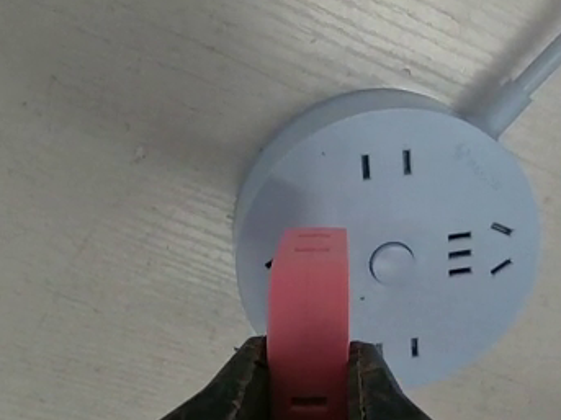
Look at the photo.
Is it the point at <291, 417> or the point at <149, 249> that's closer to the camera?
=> point at <291, 417>
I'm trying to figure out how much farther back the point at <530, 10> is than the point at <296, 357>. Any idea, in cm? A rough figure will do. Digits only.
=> 9
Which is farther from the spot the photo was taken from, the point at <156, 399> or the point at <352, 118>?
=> point at <156, 399>
